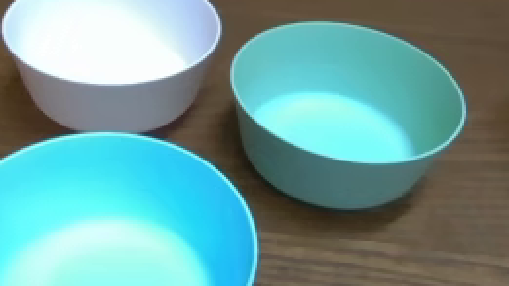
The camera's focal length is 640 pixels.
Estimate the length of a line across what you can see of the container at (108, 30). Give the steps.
Physical size ~ 11.3 cm
Opposite edges: (10, 51), (213, 51)
Apparent size = 213 - 10 = 203 px
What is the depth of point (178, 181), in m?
0.281
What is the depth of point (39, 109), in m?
0.366
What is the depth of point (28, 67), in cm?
31.7
